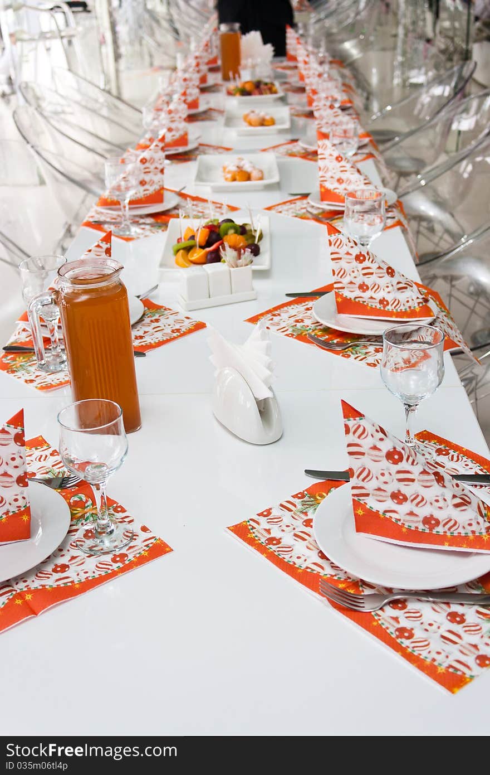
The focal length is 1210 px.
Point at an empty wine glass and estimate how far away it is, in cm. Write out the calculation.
Position in the image: (95, 465)
Opposite edges: (89, 398), (106, 553)
Size in the image = √((106 − 89)² + (553 − 398)²) = 156 px
True size ≈ 18.5 cm
Distance from the camera = focal length × true size ÷ size in the image = 1210 × 18.5 ÷ 156 = 143.5 cm
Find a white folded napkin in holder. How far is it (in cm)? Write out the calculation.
Position in the image: (245, 388)
Opposite edges: (216, 331), (258, 442)
Size in the image = √((258 − 216)² + (442 − 331)²) = 119 px
True size ≈ 16.3 cm
Distance from the camera = focal length × true size ÷ size in the image = 1210 × 16.3 ÷ 119 = 165.7 cm
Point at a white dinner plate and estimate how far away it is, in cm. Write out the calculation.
Position in the image: (354, 322)
Opposite edges: (312, 311), (432, 319)
Size in the image = √((432 − 312)² + (319 − 311)²) = 120 px
True size ≈ 19.3 cm
Distance from the camera = focal length × true size ÷ size in the image = 1210 × 19.3 ÷ 120 = 194.6 cm
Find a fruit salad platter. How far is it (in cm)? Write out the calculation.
Position in the image: (217, 242)
Opposite edges: (165, 245), (269, 240)
Size in the image = √((269 − 165)² + (245 − 240)²) = 104 px
True size ≈ 19.3 cm
Distance from the camera = focal length × true size ÷ size in the image = 1210 × 19.3 ÷ 104 = 224.5 cm
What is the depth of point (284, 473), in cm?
158.3
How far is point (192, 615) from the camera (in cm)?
138.1
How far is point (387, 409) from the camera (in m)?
1.721
